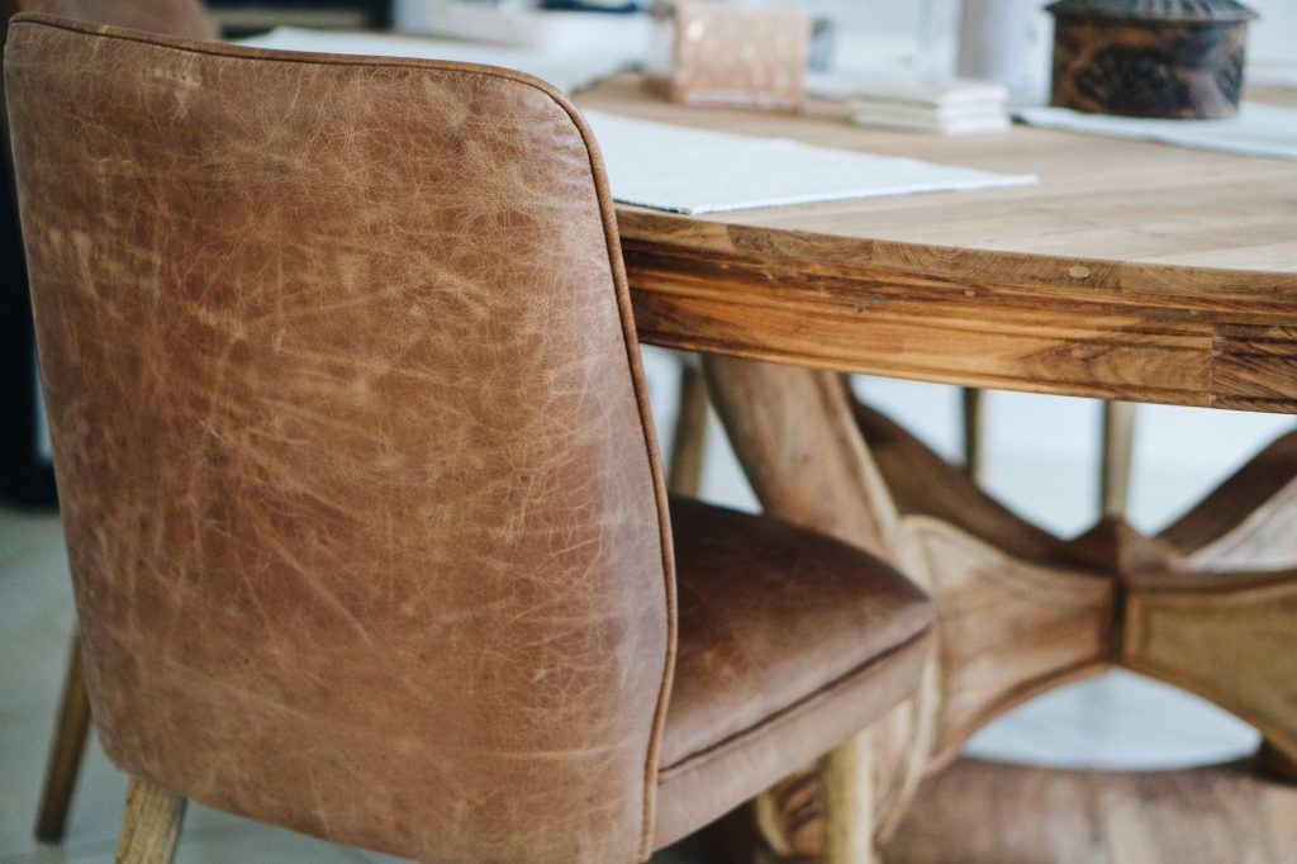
the wooden chair leg near (65, 751) physical width - 4cm
line length the wooden chair leg near (65, 751) to the white placemat near (758, 169) - 103cm
camera depth of the leather chair seat near (773, 655) - 179cm
